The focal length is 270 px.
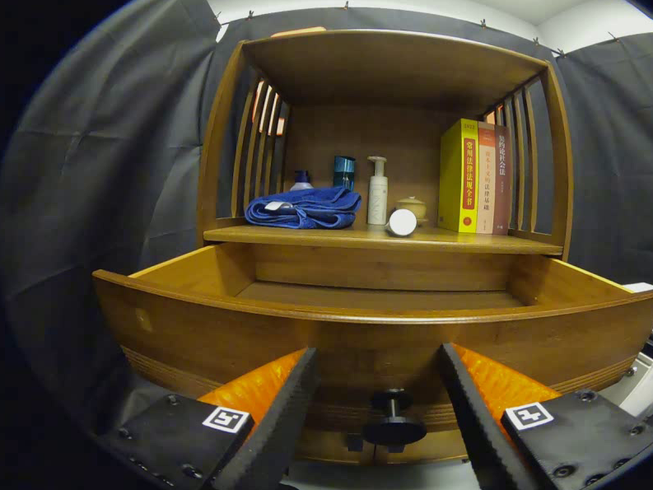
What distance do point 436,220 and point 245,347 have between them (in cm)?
60.9

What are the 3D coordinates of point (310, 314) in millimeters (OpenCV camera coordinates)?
(-10, 44, 146)

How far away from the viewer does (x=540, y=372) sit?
0.418 feet

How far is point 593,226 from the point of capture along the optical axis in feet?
2.770

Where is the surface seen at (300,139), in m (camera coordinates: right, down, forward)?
(-0.082, -0.322, 0.677)

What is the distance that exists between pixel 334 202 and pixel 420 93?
14.79 inches

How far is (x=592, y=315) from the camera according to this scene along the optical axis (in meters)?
0.113

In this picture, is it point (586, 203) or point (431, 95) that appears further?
point (586, 203)

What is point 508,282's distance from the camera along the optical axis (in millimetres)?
432

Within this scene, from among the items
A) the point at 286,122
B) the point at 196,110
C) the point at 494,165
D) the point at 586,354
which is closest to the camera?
the point at 586,354

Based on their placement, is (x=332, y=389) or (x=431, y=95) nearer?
(x=332, y=389)

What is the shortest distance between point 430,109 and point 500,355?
0.694 meters

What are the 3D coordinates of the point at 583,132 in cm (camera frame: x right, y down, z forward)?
(129.5, -71.4, 79.8)

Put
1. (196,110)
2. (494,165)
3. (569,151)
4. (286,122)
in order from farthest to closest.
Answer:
1. (196,110)
2. (286,122)
3. (494,165)
4. (569,151)

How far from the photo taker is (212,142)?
1.180ft

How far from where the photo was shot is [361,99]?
1.930 feet

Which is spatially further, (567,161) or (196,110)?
(196,110)

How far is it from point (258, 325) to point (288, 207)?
1.048ft

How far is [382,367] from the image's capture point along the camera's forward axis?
0.469 feet

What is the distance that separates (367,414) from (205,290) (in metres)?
0.285

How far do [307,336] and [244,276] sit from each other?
360 mm

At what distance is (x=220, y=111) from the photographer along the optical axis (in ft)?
1.167

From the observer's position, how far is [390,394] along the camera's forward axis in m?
0.141
